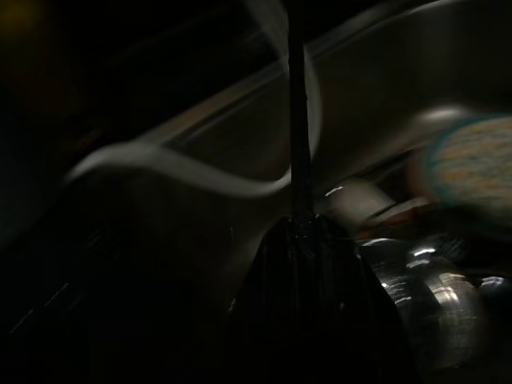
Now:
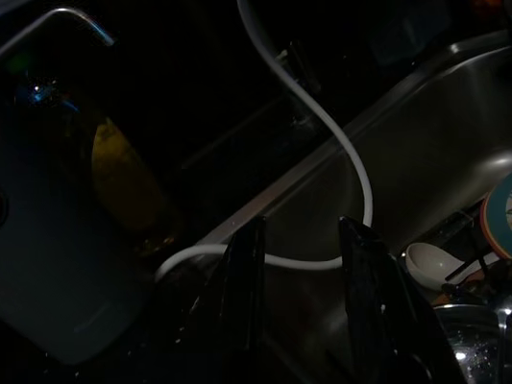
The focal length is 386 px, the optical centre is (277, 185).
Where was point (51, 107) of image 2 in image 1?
out of view
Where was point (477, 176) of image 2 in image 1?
[415, 124]
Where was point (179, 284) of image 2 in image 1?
[95, 189]
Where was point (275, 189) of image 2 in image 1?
[215, 102]
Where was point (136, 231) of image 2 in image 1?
[47, 126]
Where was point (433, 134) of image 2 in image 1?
[384, 75]
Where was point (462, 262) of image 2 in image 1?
[393, 202]
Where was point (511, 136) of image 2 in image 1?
[454, 90]
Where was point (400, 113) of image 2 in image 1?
[357, 45]
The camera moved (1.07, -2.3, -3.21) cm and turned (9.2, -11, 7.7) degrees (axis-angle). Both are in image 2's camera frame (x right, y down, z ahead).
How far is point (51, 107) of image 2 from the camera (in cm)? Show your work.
Match in image 1: out of view, so can't triangulate
Depth ≈ 38.0 cm
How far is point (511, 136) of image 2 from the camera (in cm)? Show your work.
Match in image 1: (454, 90)
Lens distortion: small
Without the rotation = (454, 90) rotated by (-9.2, 11, -7.7) degrees = (533, 117)
Disparity in x = 533 − 511 = 22 px
Pixels from centre = 533 − 277 = 256 px
Depth = (focal length × move right − pixels from centre × move ahead) / disparity = (386 × 1.07 − 256 × (-3.21)) / 22 = (413.02 − (-821.76)) / 22 = 1234.78 / 22 = 56.1 cm
